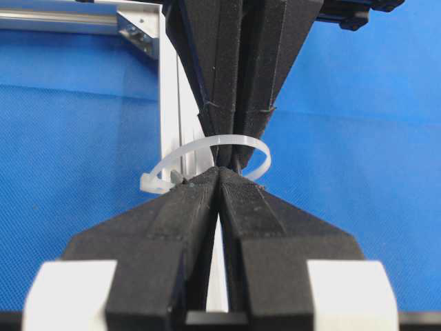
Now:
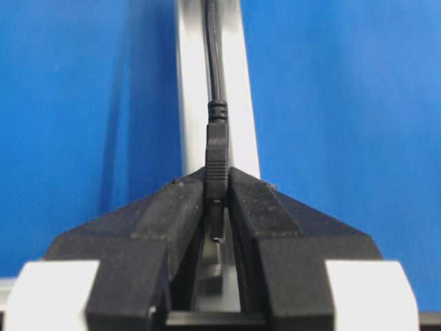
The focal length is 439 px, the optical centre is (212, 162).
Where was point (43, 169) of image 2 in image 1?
out of view
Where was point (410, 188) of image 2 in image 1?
out of view
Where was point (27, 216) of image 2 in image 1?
out of view
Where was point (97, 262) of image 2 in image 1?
on the gripper
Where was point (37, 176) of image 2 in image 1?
out of view
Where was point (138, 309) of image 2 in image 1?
on the gripper
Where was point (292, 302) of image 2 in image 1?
on the gripper
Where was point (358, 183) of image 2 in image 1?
out of view
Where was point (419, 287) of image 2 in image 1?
out of view
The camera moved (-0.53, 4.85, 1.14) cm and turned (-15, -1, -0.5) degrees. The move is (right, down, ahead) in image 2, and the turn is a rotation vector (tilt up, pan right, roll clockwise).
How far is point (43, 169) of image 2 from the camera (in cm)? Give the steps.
In image 1: out of view, so can't triangulate
Depth ~ 18.6 cm
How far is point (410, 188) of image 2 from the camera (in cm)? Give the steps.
In image 1: out of view, so can't triangulate
Depth ~ 21.0 cm
